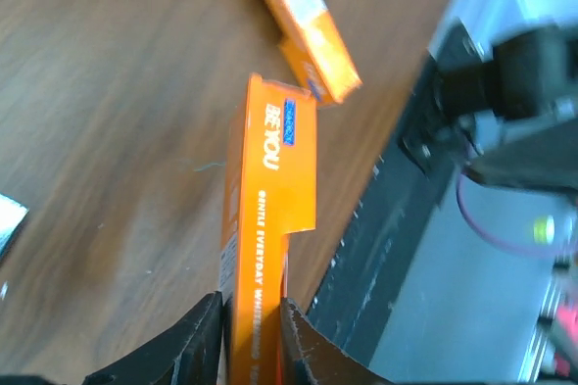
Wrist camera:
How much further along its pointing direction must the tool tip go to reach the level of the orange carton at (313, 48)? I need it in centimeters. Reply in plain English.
To be level with the orange carton at (313, 48), the gripper must still advance 24.3 cm.
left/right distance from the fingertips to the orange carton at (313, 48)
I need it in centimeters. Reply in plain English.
Laterally, the orange carton at (313, 48) lies away from the gripper tips by 4.5 cm to the right.
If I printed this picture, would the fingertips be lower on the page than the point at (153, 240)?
Yes.
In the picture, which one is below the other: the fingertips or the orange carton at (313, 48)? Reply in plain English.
The fingertips appear below the orange carton at (313, 48) in the picture.
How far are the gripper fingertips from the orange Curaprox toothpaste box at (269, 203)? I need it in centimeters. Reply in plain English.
From the end effector fingertips to the orange Curaprox toothpaste box at (269, 203) it is 3.9 cm.
